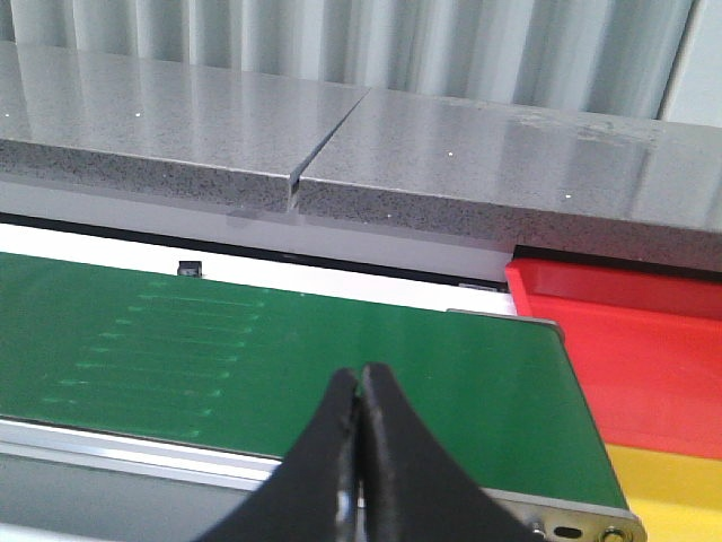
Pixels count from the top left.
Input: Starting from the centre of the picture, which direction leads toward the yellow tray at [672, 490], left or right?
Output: right
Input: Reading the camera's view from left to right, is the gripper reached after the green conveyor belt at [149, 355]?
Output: yes
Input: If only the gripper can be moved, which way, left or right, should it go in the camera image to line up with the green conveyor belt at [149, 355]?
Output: left
